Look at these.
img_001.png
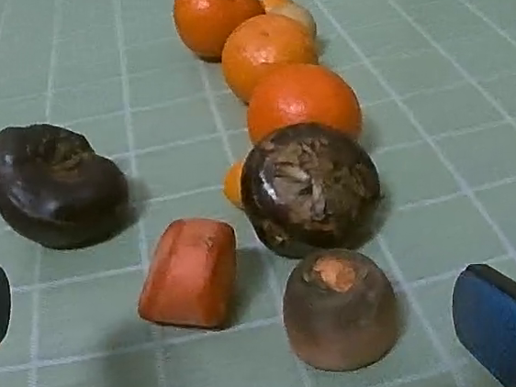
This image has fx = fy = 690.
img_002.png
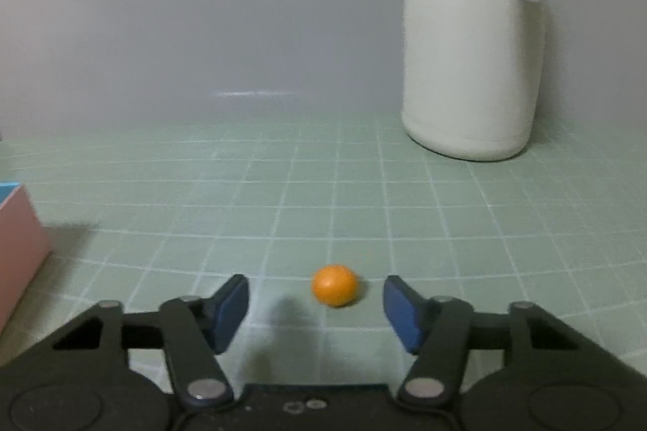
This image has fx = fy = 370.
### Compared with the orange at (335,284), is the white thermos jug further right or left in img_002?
right

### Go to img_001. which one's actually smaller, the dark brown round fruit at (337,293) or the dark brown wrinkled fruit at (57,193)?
dark brown round fruit

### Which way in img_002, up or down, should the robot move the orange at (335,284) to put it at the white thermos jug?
up

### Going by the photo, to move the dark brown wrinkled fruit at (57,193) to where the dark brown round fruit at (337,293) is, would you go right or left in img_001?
right

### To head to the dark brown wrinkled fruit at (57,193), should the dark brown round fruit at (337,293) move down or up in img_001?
up

